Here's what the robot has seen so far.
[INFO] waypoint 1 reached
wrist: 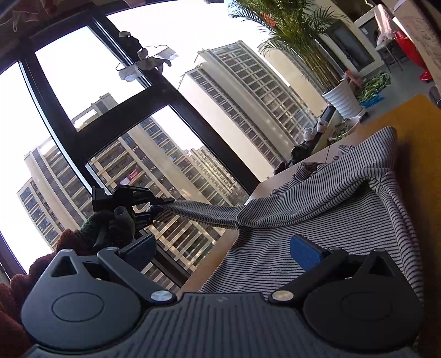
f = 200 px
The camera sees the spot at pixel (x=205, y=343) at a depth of 36 mm.
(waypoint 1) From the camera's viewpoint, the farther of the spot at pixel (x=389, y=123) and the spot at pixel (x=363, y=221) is the spot at pixel (x=389, y=123).
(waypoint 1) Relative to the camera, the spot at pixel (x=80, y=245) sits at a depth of 294 mm.
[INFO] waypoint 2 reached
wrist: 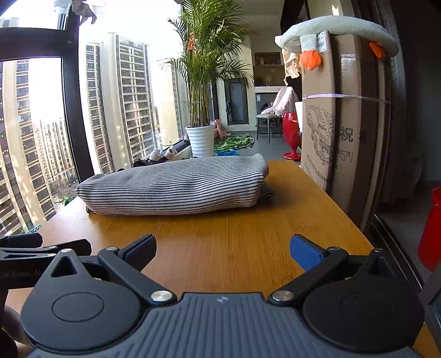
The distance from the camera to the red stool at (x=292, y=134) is 2021 mm.
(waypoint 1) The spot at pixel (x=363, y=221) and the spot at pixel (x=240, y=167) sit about 1061 mm from each other.
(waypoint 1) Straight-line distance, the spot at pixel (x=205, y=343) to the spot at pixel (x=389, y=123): 418 mm.
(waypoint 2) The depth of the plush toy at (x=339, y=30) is 377 mm.
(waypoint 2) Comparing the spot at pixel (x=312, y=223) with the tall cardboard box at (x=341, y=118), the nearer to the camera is the spot at pixel (x=312, y=223).
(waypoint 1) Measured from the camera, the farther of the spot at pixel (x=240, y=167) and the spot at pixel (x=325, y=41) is the spot at pixel (x=325, y=41).
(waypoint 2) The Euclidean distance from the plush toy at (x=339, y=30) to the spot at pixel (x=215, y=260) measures 639 mm.
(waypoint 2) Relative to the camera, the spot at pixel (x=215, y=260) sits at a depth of 211 mm.
